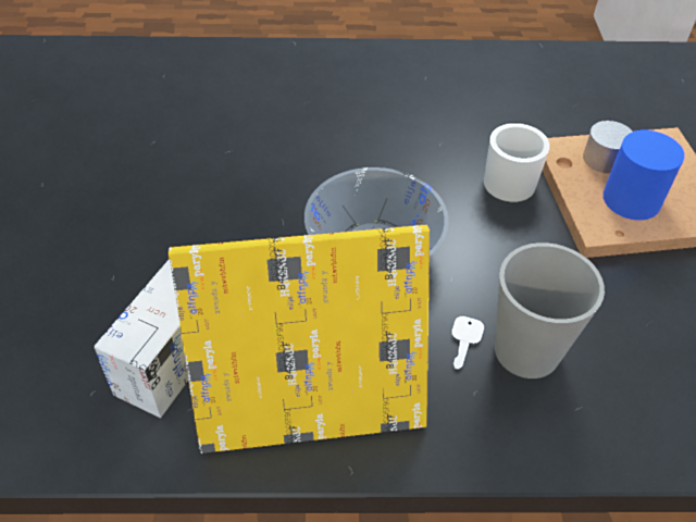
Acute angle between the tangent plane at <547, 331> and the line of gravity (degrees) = 7
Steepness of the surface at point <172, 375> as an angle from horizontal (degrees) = 90
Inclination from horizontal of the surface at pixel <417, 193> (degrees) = 52
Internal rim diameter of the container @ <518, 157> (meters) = 0.042
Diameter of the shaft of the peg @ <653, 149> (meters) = 0.050
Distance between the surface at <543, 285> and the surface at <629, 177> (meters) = 0.138
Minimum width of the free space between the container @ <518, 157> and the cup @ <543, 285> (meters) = 0.126
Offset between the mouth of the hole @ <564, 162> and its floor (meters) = 0.005
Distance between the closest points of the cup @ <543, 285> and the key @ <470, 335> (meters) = 0.011
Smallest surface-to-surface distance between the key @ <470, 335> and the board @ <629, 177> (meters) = 0.116
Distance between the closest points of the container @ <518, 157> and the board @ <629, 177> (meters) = 0.011
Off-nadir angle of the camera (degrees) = 41
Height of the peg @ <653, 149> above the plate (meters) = 0.057
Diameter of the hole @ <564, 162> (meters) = 0.015
